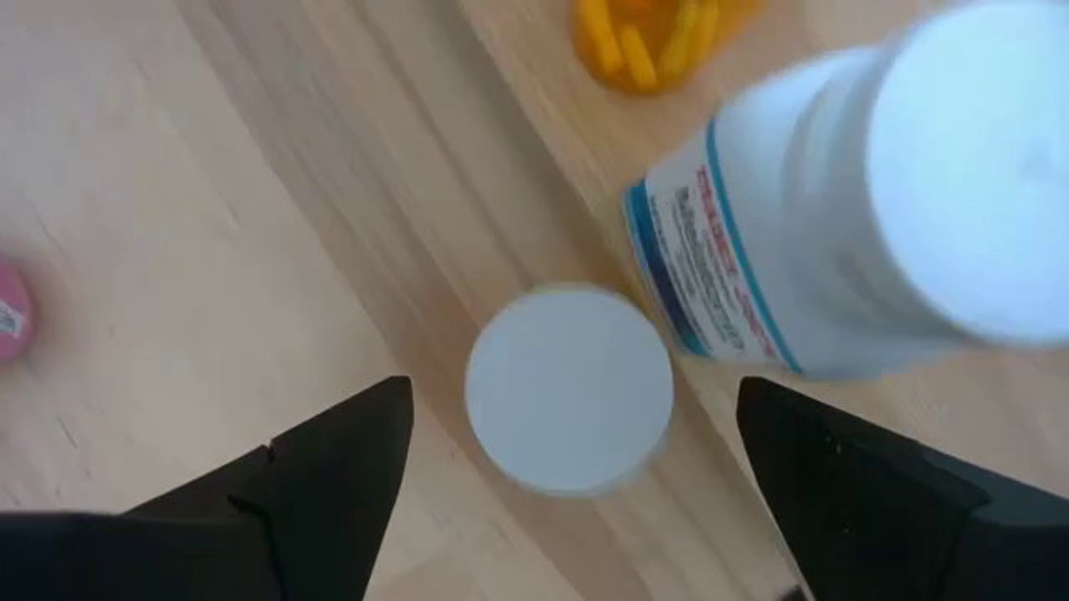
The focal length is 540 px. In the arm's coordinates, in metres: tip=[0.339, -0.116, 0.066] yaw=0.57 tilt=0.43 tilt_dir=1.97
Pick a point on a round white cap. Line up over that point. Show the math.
Round white cap: pixel (570, 368)
Going straight down, the gripper lands at: (579, 393)
Error right in the picture ≈ -0.002 m
Error up in the picture ≈ 0.005 m
Picture right, in the arm's axes = (cos(yaw), sin(yaw)) = (cos(0.57), sin(0.57)) = (0.842, 0.540)
Picture up, in the arm's axes = (-sin(yaw), cos(yaw)) = (-0.540, 0.842)
Move = error right · picture right + error up · picture up = -0.002 · (0.842, 0.540) + 0.005 · (-0.540, 0.842) = (-0.004, 0.003) m
New position = tip + move = (0.339, -0.116) + (-0.004, 0.003) = (0.335, -0.113) m
Length of the move = √((-0.004)² + 0.003²) = 0.005 m
Already lined up (within 0.02 m)? 0.005 < 0.02, so yes
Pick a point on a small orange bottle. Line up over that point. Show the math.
Small orange bottle: pixel (647, 40)
Going straight down, the gripper lands at: (579, 393)
Error right in the picture ≈ 0.020 m
Error up in the picture ≈ 0.085 m
Picture right, in the arm's axes = (cos(yaw), sin(yaw)) = (cos(0.57), sin(0.57)) = (0.842, 0.540)
Picture up, in the arm's axes = (-sin(yaw), cos(yaw)) = (-0.540, 0.842)
Move = error right · picture right + error up · picture up = 0.020 · (0.842, 0.540) + 0.085 · (-0.540, 0.842) = (-0.029, 0.082) m
New position = tip + move = (0.339, -0.116) + (-0.029, 0.082) = (0.310, -0.034) m
Length of the move = √((-0.029)² + 0.082²) = 0.087 m
Already lined up (within 0.02 m)? 0.087 ≥ 0.02, so no
